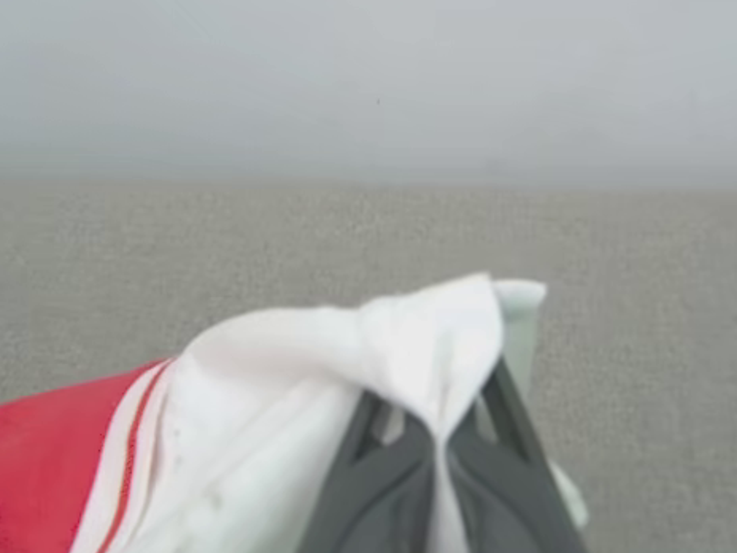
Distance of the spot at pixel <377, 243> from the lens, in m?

~0.409 meters

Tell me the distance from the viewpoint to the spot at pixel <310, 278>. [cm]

~38.8 centimeters

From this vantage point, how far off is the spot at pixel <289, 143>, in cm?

~61.9 centimeters

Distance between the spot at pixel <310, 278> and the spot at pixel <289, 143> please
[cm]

~25.7 centimeters

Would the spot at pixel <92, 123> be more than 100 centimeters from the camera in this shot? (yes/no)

No

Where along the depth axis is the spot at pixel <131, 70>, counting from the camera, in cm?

~59.7 centimeters

